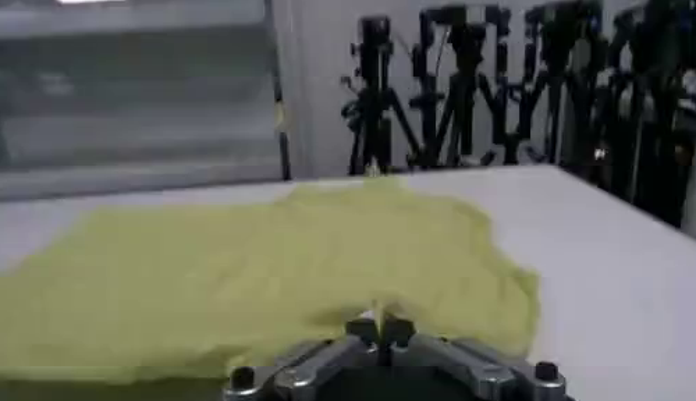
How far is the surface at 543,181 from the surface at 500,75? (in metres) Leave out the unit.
0.75
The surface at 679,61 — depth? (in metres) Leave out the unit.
1.22
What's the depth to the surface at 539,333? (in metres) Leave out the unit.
0.35
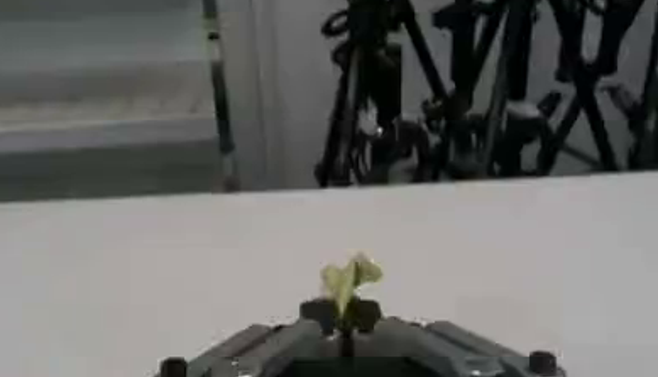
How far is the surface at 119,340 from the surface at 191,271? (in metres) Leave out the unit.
0.07
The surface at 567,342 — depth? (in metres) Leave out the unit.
0.28
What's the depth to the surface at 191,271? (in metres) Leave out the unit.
0.36
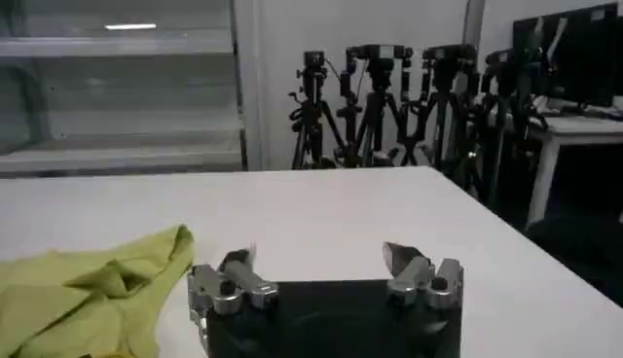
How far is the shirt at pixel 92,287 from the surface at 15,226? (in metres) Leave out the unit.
0.30
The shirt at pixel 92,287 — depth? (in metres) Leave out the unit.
0.33
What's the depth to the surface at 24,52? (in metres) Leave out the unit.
0.99
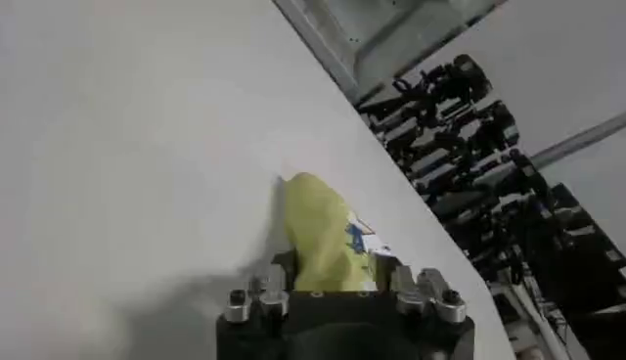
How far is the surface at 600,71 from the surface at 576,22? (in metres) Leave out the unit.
0.24
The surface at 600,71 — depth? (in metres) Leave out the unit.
1.35
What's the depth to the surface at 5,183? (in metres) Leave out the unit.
0.12
